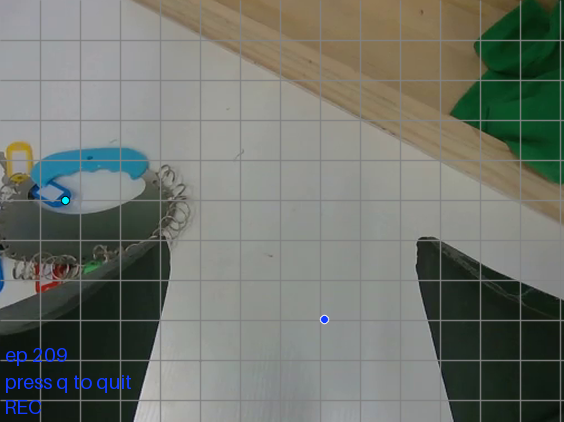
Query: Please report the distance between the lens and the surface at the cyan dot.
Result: Maybe 42.6 centimetres.
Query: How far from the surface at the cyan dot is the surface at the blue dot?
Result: I get 27.2 centimetres.
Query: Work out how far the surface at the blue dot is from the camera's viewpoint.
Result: It's about 38.4 centimetres away.
